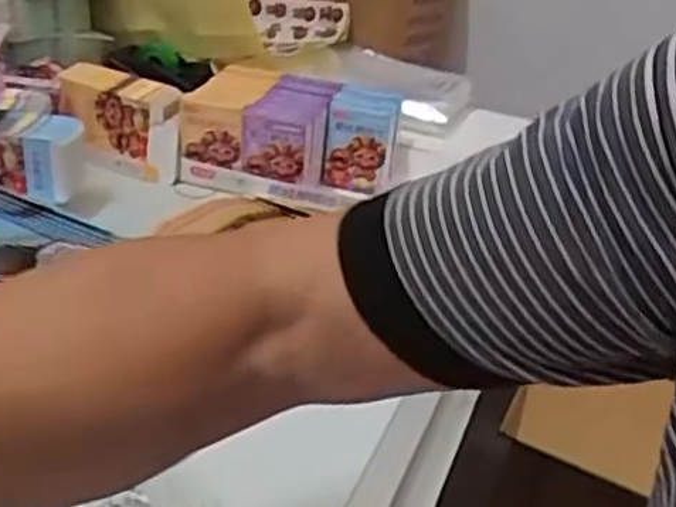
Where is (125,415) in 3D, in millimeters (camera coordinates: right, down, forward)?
(-74, 56, 297)

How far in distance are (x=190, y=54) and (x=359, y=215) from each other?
0.845 metres

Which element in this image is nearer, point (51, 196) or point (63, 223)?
point (63, 223)

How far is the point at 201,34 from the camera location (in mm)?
1077

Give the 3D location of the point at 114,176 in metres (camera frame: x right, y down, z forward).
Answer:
(-0.245, -0.084, 0.934)

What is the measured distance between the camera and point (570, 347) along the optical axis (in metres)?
0.309

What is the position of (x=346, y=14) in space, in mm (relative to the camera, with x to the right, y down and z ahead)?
(12, -332, 1189)

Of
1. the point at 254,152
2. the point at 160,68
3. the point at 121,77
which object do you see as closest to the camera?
the point at 254,152

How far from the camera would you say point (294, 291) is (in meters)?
0.318

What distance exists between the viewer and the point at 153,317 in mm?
295

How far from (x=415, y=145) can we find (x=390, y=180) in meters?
0.092

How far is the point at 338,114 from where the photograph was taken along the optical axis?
0.923 metres

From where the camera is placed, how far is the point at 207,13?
3.461ft

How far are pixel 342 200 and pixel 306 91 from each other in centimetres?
14.7

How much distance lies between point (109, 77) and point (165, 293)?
0.737 meters

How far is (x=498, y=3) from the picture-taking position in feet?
4.623

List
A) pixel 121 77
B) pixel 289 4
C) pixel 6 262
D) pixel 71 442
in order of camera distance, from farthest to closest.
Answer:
pixel 289 4, pixel 121 77, pixel 6 262, pixel 71 442

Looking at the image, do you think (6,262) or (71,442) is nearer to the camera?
(71,442)

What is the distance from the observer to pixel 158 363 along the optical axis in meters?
0.298

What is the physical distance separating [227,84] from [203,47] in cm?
17.0

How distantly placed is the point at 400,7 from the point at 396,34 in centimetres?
4.0

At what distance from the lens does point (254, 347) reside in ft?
1.054

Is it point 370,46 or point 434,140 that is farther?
point 370,46
